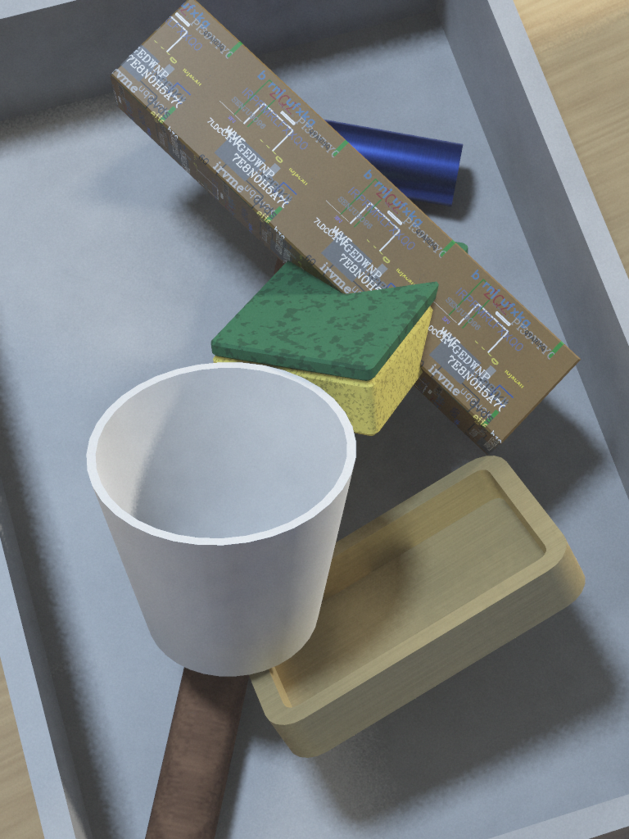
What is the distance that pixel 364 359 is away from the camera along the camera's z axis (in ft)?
1.89

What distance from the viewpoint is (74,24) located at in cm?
68.2

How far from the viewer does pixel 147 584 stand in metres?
0.55

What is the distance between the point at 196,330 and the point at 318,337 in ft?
0.38

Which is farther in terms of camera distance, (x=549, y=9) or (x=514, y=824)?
(x=549, y=9)

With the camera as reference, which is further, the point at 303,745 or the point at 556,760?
the point at 556,760

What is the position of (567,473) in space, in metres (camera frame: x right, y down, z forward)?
(0.103, 0.022, 0.674)

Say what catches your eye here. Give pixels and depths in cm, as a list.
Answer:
- tray [420, 603]: 60.0 cm
- box [336, 216]: 62.0 cm

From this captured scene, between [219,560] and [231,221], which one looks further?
[231,221]

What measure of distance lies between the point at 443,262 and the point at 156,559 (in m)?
0.17

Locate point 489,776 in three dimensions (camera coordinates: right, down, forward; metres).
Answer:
(0.067, 0.136, 0.630)

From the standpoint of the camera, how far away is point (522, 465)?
0.68m

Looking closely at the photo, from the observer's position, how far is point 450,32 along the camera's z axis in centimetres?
74.0

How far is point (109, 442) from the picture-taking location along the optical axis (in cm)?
56.5

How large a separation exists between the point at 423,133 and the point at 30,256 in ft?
0.59

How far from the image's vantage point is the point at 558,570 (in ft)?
1.84

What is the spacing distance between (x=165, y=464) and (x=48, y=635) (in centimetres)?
9.9

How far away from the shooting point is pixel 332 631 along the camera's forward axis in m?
0.61
